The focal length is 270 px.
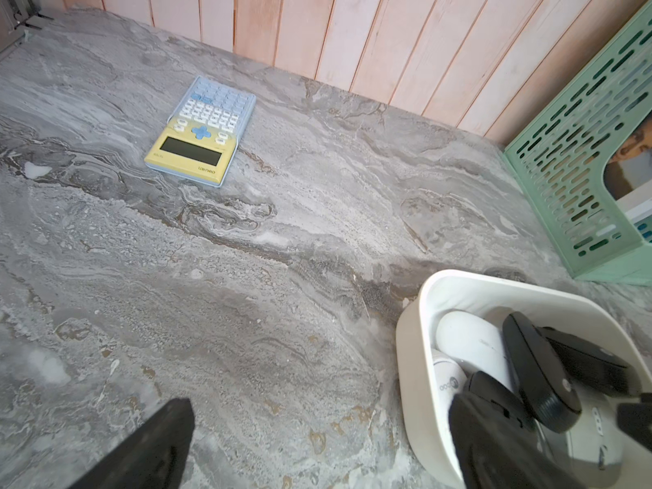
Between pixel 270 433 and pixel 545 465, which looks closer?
pixel 545 465

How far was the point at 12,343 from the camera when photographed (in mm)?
185

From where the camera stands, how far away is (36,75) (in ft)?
1.012

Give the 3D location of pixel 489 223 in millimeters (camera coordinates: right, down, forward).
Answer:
(241, -29, 411)

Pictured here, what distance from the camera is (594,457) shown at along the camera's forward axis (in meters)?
0.237

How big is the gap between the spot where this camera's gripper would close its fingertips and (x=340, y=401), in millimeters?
151

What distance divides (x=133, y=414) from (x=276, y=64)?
48.1cm

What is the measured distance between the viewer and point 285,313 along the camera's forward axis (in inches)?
9.95

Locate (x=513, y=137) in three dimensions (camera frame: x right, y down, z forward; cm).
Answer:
(37.3, -19.9, 55.8)

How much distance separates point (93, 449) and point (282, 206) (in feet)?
0.788

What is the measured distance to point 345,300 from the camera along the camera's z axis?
0.278m

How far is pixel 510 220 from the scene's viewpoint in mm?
431

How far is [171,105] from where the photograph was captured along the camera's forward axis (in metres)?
0.348

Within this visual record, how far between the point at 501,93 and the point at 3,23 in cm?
76.1

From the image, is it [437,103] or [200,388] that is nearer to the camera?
[200,388]

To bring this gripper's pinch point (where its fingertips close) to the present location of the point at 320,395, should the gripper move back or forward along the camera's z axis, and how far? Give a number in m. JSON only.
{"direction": "forward", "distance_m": 0.131}

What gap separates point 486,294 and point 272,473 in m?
0.242

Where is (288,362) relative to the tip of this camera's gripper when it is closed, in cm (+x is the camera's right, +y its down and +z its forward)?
(-3.1, 4.2, 13.7)

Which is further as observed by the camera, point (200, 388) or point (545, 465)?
point (200, 388)

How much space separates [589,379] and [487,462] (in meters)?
0.269

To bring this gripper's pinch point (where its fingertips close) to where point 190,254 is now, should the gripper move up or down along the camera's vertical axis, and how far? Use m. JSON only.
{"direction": "up", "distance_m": 0.044}

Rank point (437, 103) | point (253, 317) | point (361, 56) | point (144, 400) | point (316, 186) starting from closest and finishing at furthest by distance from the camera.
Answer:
1. point (144, 400)
2. point (253, 317)
3. point (316, 186)
4. point (361, 56)
5. point (437, 103)

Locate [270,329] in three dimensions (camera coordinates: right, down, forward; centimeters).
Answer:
(-5.0, 7.1, 24.1)

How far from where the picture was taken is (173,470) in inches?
3.26

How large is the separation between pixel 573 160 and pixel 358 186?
0.341 metres

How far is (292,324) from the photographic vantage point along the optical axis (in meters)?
0.249

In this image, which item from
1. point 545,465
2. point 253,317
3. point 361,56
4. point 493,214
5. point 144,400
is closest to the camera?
point 545,465
